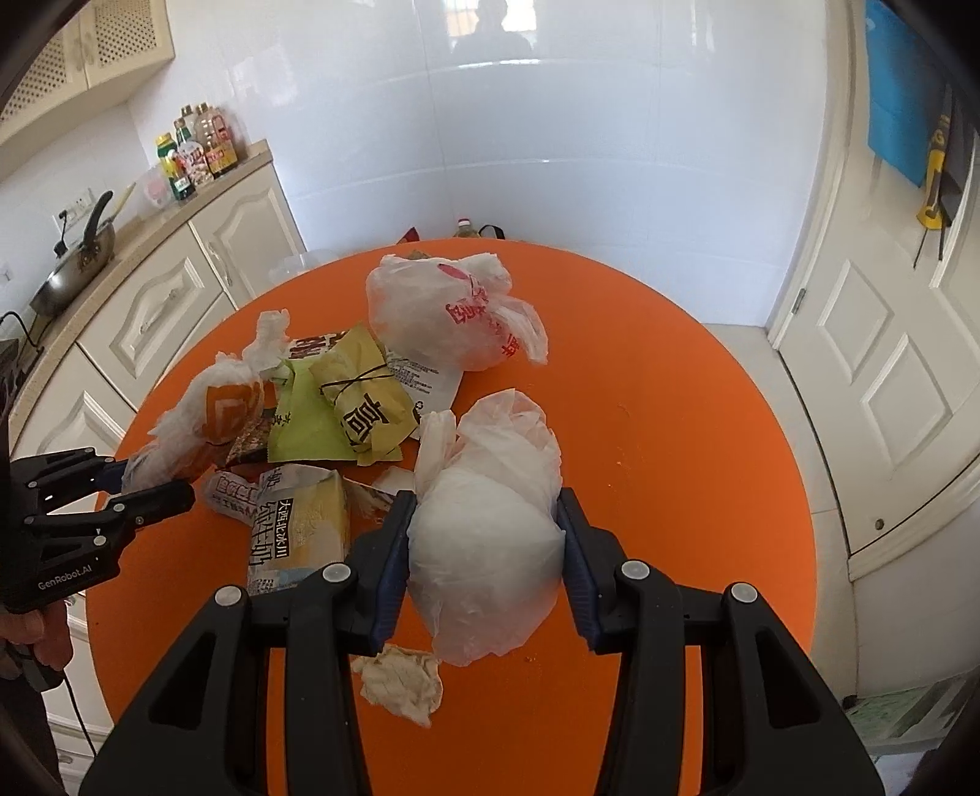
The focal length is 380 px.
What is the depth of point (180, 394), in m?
0.289
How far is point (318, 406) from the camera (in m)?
0.209
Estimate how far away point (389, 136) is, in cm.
85.6
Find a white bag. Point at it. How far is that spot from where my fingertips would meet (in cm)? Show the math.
Where the fingertips would meet: at (483, 506), depth: about 12.9 cm
White bag: at (484, 537), depth: about 9.2 cm
Ahead = object depth - fingertip depth = 9.2 - 12.9 = -3.7 cm
Right of the fingertips: about 0.0 cm
Down from the fingertips: about -0.2 cm
Straight-line distance = sqrt(ahead^2 + right^2 + down^2) = sqrt((-3.7)^2 + 0.0^2 + (-0.2)^2) = 3.7 cm
